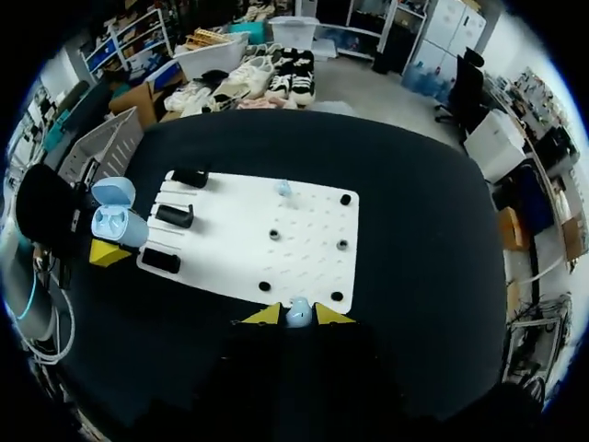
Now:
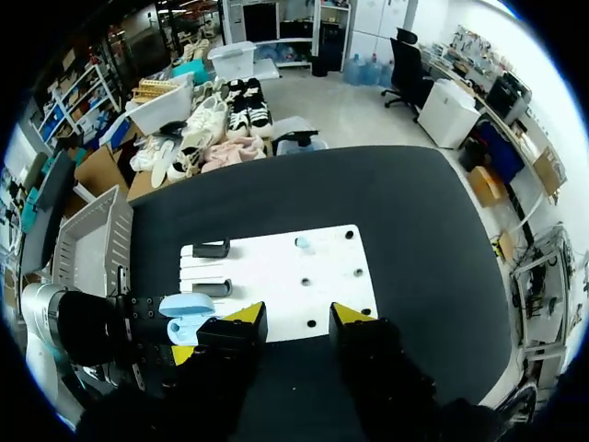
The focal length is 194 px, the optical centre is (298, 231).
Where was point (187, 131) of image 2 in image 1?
[226, 81]
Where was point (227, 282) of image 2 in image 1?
[190, 208]
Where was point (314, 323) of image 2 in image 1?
[268, 287]
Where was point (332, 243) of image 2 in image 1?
[322, 203]
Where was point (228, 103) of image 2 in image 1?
[276, 67]
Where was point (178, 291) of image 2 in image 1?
[150, 212]
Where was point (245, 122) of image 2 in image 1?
[285, 86]
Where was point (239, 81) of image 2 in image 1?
[293, 50]
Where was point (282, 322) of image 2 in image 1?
[227, 271]
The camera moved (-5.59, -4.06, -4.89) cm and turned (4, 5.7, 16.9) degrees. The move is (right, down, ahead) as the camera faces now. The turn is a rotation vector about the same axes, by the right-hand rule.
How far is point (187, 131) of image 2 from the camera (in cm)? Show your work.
Same point in image 1: (226, 81)
Lens distortion: too large to triangulate
Depth ~ 66.9 cm
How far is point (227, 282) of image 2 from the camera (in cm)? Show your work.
Same point in image 1: (190, 208)
Lens distortion: too large to triangulate
Depth ~ 24.0 cm
